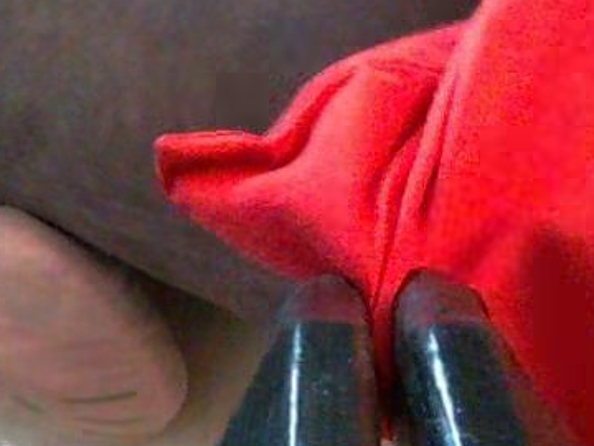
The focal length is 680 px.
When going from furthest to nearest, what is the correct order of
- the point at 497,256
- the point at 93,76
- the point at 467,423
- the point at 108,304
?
1. the point at 108,304
2. the point at 93,76
3. the point at 497,256
4. the point at 467,423

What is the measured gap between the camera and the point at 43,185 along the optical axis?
1.440 feet

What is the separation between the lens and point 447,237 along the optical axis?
0.097m

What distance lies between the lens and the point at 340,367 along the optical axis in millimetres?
69

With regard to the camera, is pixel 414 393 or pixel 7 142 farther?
pixel 7 142

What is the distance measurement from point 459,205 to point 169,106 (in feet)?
0.903

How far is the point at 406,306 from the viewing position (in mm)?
80

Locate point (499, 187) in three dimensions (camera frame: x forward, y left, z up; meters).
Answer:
(0.102, -0.031, 0.005)

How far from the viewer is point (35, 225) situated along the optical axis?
0.485 metres

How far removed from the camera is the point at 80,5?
1.282ft

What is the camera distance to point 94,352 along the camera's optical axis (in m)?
0.532

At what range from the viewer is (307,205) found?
0.097 metres

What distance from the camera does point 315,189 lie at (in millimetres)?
98

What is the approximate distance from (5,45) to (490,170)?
0.390 m

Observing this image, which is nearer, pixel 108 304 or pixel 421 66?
pixel 421 66

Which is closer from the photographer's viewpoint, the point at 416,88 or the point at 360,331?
the point at 360,331

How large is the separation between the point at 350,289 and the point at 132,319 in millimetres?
461

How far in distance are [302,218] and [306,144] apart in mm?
19

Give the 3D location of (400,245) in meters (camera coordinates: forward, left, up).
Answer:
(0.091, -0.014, -0.003)

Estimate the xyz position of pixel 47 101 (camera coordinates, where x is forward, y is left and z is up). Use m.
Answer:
(0.404, 0.146, 0.071)

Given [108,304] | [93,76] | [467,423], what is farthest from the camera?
[108,304]
